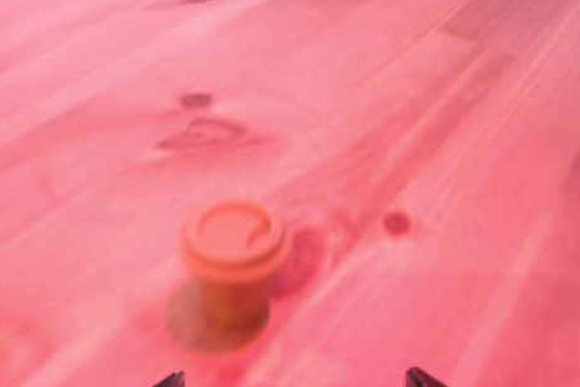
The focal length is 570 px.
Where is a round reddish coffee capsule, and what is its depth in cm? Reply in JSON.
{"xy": [234, 239], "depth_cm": 14.8}
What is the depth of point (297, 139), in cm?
23.4
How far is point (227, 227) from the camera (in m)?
0.152
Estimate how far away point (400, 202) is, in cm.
20.8
